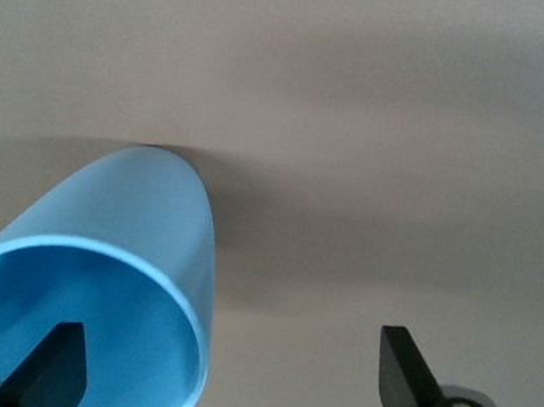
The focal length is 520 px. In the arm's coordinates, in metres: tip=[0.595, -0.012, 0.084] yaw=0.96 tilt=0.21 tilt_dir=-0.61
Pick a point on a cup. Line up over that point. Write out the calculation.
Cup: at (141, 216)
Where the gripper would land: (246, 216)
Gap right in the picture ≈ -0.028 m
Gap up in the picture ≈ 0.039 m
Picture right, in the arm's axes = (cos(yaw), sin(yaw)) = (cos(0.96), sin(0.96)) = (0.574, 0.819)
Picture up, in the arm's axes = (-sin(yaw), cos(yaw)) = (-0.819, 0.574)
Move = gap right · picture right + gap up · picture up = -0.028 · (0.574, 0.819) + 0.039 · (-0.819, 0.574) = (-0.048, -0.001) m
New position = tip + move = (0.595, -0.012) + (-0.048, -0.001) = (0.547, -0.013) m
Length of the move = √((-0.048)² + (-0.001)²) = 0.048 m
Lined up already (within 0.02 m)? 0.048 ≥ 0.02, so no
